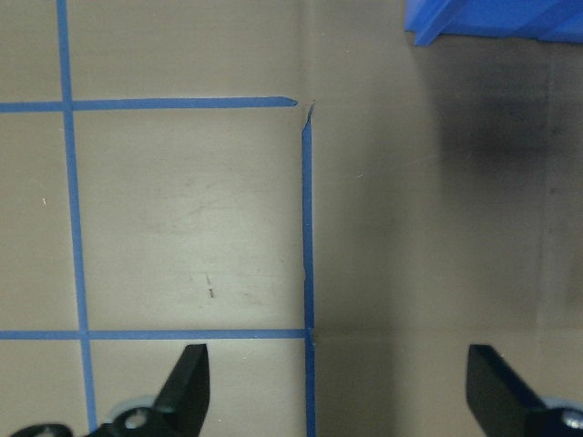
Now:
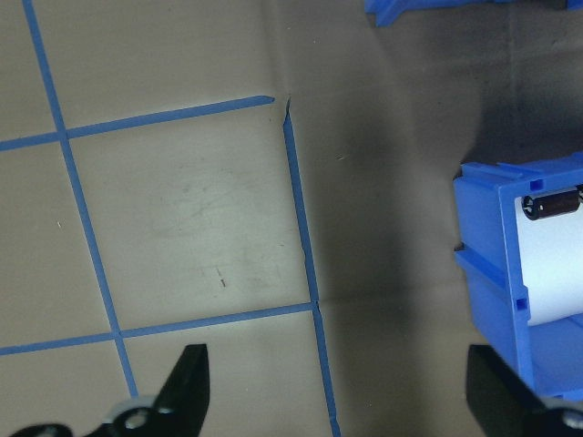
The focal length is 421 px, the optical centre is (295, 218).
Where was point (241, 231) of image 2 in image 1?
[240, 238]
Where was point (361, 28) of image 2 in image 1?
[398, 44]
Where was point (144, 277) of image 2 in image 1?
[125, 273]
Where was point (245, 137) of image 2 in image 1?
[261, 138]
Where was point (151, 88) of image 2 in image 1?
[171, 73]
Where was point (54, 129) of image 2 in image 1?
[59, 98]
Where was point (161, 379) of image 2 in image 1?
[123, 392]
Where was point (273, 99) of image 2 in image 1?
[296, 103]
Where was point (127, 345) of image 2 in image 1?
[93, 348]
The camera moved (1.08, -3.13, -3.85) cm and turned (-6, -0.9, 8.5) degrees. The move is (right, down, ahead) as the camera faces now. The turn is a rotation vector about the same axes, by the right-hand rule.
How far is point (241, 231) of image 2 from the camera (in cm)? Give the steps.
Same point in image 1: (240, 238)
Lens distortion: small
With the camera's turn undone = (240, 238) rotated by (6, 0.9, -8.5) degrees = (247, 201)
Parallax in y = 201 - 231 = -30 px
Pixels from centre = 201 - 218 = -17 px
Depth = (focal length * move down - pixels from centre * move ahead) / parallax = (421 * (-3.13) - (-17) * (-3.85)) / (-30) = (-1317.73 - 65.45) / (-30) = -1383.18 / (-30) = 46.1 cm
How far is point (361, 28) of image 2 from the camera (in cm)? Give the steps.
Same point in image 1: (398, 44)
Lens distortion: small
With the camera's turn undone = (398, 44) rotated by (6, 0.9, -8.5) degrees = (379, -26)
Parallax in y = -26 - 28 = -54 px
Pixels from centre = -26 - 218 = -244 px
Depth = (focal length * move down - pixels from centre * move ahead) / parallax = (421 * (-3.13) - (-244) * (-3.85)) / (-54) = (-1317.73 - 939.4) / (-54) = -2257.13 / (-54) = 41.8 cm
